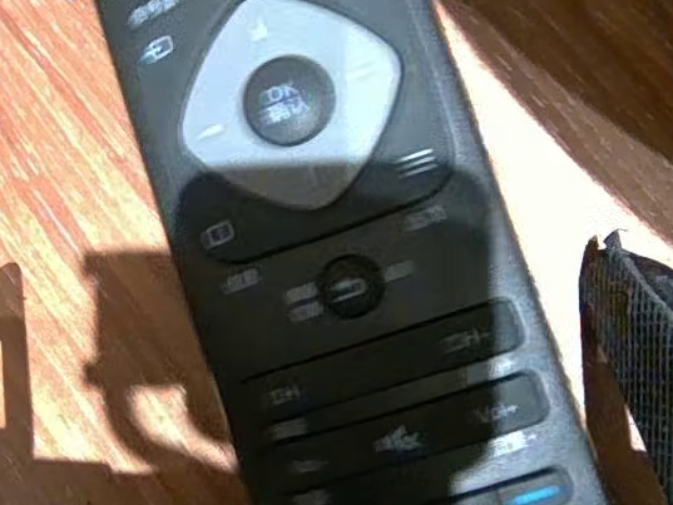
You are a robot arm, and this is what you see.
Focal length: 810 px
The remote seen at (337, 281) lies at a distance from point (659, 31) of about 3 inches.
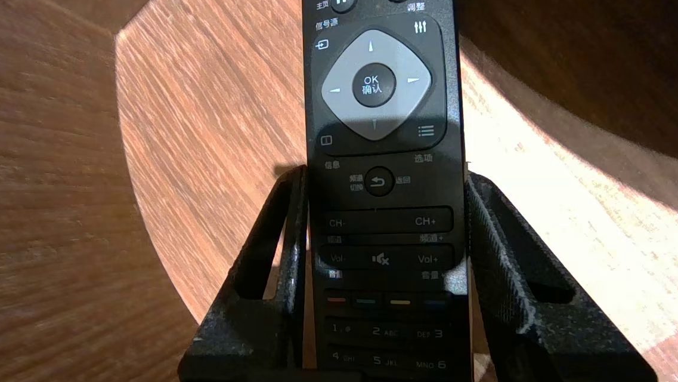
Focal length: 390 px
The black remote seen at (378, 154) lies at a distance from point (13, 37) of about 5 inches.
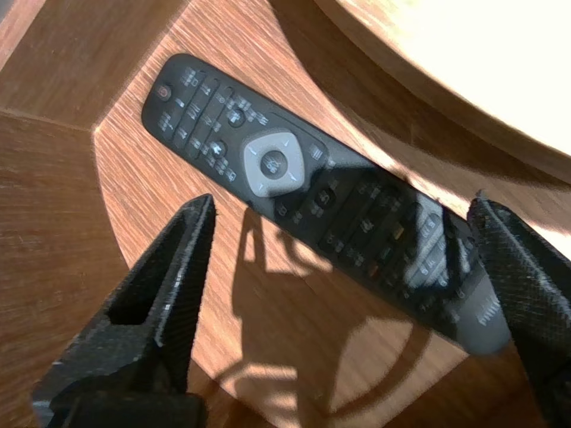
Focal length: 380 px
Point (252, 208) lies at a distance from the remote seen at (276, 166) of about 1 inch.
